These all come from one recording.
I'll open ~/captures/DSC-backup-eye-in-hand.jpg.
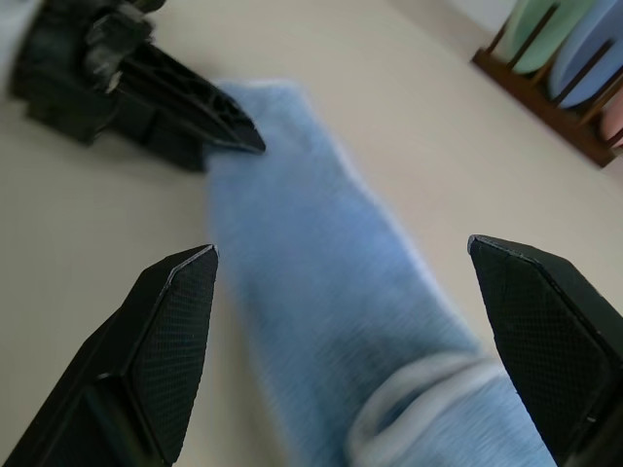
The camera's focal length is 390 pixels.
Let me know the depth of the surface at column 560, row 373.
0.067m.
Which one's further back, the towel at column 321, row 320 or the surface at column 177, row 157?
The surface at column 177, row 157.
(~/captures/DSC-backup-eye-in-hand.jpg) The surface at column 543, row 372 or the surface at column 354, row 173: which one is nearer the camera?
The surface at column 543, row 372.
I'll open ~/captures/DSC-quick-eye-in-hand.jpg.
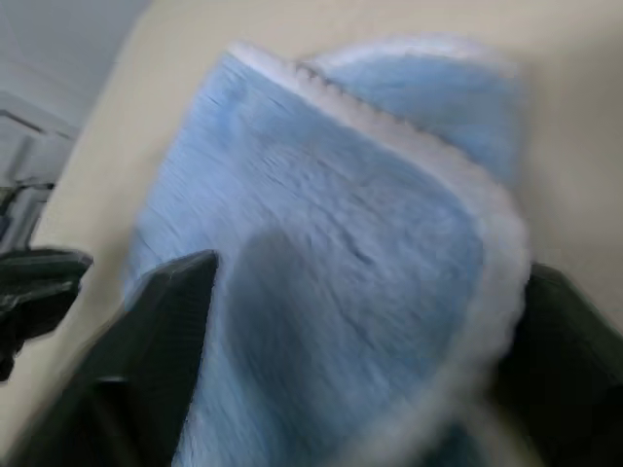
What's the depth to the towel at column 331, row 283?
0.088m.
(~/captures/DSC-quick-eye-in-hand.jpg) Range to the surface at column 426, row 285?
0.074m.
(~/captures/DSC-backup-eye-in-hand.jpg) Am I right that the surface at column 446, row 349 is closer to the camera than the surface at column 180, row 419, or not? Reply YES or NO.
NO.
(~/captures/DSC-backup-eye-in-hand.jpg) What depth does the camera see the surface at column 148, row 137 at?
0.203m.
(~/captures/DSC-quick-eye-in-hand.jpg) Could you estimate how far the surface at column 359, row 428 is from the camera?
0.073m.
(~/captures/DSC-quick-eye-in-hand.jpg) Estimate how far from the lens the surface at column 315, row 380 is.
0.083m.
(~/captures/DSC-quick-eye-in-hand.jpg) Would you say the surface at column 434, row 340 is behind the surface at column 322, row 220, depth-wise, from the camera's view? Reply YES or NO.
NO.
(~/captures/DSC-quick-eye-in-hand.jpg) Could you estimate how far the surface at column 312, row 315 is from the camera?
0.089m.
